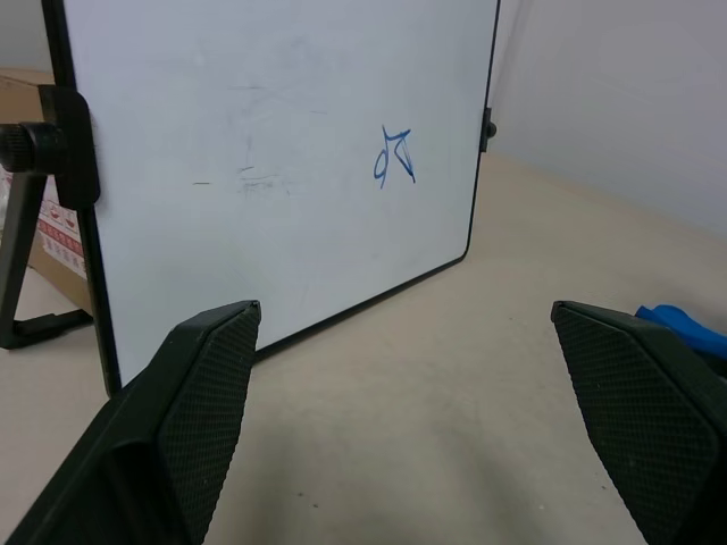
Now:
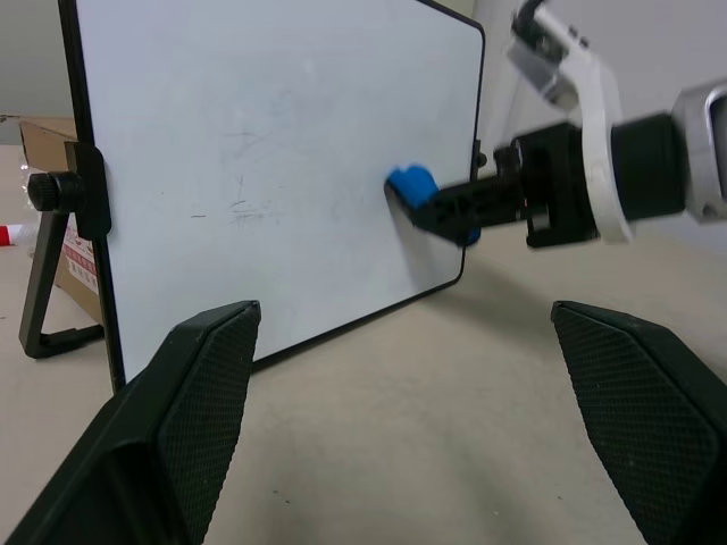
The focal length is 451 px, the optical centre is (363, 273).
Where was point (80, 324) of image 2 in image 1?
[58, 308]
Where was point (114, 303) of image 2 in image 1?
[104, 285]
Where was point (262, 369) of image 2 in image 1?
[269, 356]
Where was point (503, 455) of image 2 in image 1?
[534, 444]
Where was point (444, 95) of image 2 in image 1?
[458, 56]
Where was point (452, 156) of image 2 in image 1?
[460, 122]
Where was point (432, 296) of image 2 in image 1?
[440, 274]
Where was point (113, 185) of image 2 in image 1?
[100, 143]
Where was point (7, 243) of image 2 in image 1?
out of view
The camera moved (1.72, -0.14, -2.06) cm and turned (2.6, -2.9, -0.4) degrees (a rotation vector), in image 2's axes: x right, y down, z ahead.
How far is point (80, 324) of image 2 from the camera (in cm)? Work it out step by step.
In image 1: (58, 308)
Lens distortion: small
Without the rotation = (58, 308) rotated by (-2.6, 2.9, 0.4) degrees = (89, 325)
Disparity in x = 89 − 80 = 9 px, too small to triangulate
Depth ≈ 23.6 cm
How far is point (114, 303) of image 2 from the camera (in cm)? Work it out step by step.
In image 1: (104, 285)
Lens distortion: small
Without the rotation = (104, 285) rotated by (-2.6, 2.9, 0.4) degrees = (133, 303)
Disparity in x = 133 − 114 = 19 px
Pixels from centre = 133 − 363 = -230 px
Depth = (focal length × move right − pixels from centre × move ahead) / disparity = (451 × 1.72 − (-230) × (-2.06)) / 19 = (775.72 − 473.8) / 19 = 301.92 / 19 = 15.9 cm
